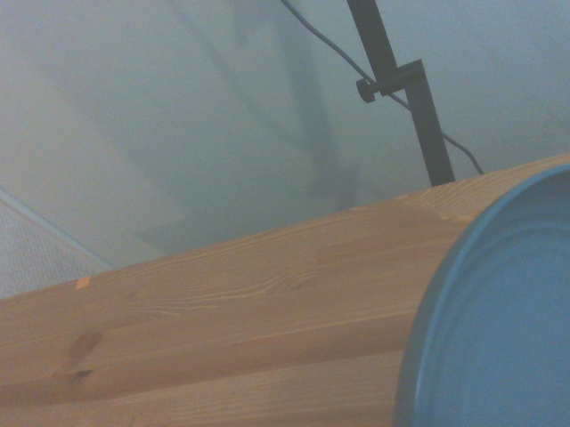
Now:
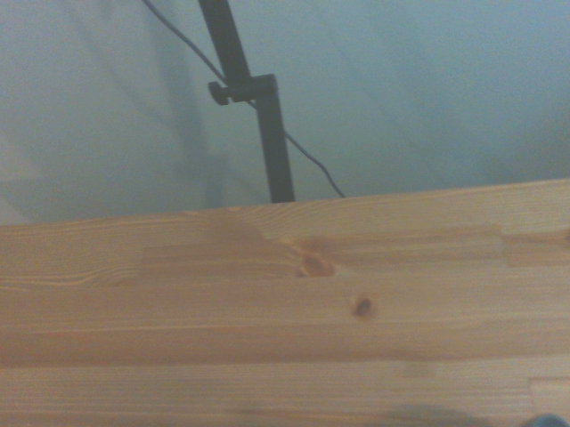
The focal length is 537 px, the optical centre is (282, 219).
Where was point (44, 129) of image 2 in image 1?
[187, 170]
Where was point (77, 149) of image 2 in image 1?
[217, 185]
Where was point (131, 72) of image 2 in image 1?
[262, 99]
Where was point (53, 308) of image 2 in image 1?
[243, 318]
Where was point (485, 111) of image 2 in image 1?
out of view
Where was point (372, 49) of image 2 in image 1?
[504, 23]
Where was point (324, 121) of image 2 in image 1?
[458, 110]
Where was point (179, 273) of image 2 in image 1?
[358, 267]
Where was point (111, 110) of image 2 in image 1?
[246, 140]
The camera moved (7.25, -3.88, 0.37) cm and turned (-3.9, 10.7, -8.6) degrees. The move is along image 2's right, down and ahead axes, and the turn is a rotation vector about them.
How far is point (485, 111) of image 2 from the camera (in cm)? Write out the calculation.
Same point in image 1: out of view, so can't triangulate
Estimated depth ≈ 83.2 cm
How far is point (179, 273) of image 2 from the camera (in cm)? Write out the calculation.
Same point in image 1: (358, 267)
Lens distortion: small
Without the rotation = (358, 267) rotated by (3.9, -10.7, 8.6) degrees = (252, 233)
Disparity in x = 252 − 179 = 73 px
Pixels from centre = 252 − 282 = -30 px
Depth = (focal length × move right − pixels from centre × move ahead) / disparity = (537 × 7.25 − (-30) × 0.37) / 73 = (3893.25 − (-11.1)) / 73 = 3904.35 / 73 = 53.5 cm
